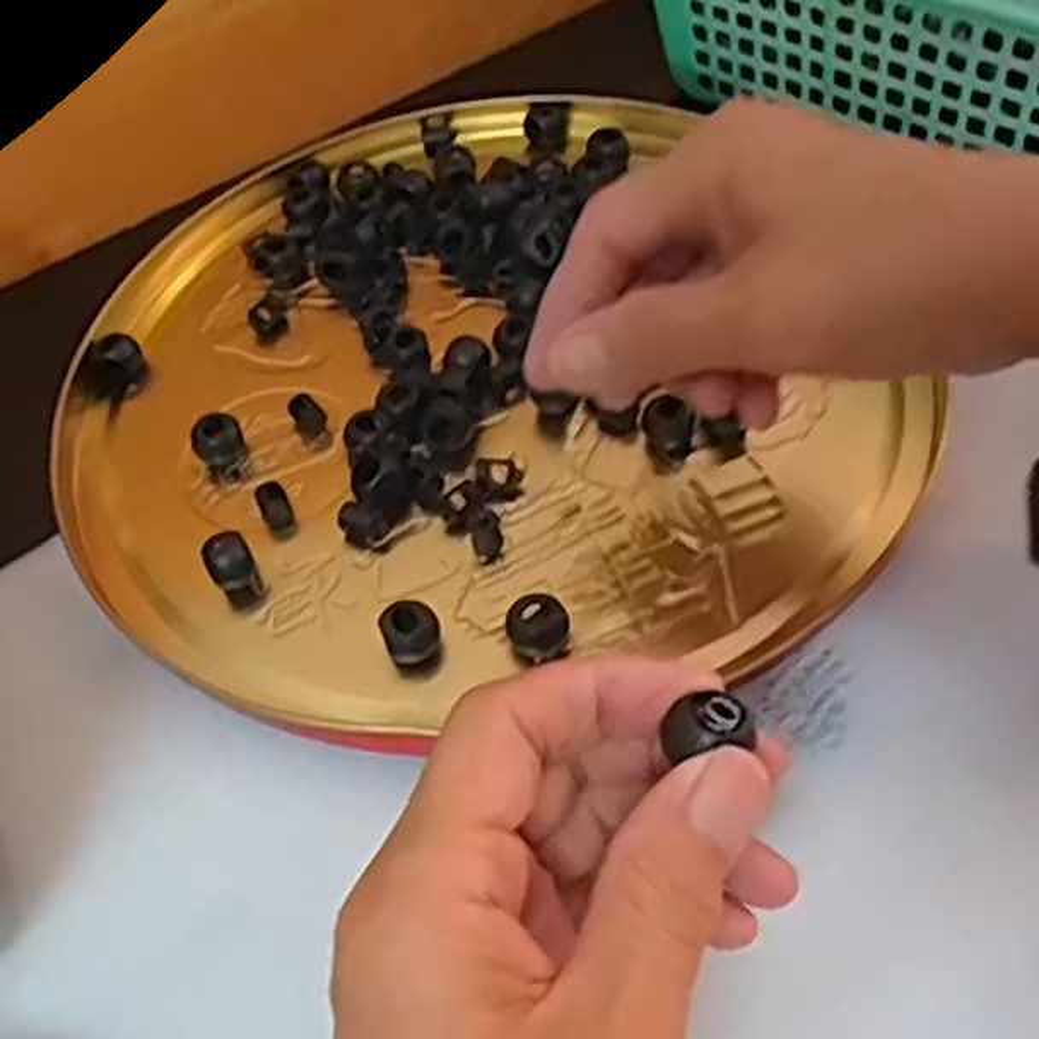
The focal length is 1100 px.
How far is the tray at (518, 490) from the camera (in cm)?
38.9
